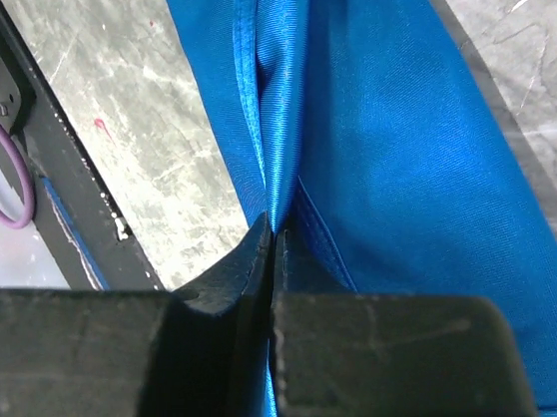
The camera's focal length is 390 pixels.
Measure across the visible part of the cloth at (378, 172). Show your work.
Real size ≈ 7.4 cm
Opposite edges: (273, 227), (491, 115)
Size in pixels = sqrt((491 - 273)^2 + (227 - 115)^2) = 245 px
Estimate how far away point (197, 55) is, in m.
0.17
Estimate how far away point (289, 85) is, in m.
0.13
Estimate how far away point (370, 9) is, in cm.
12.5
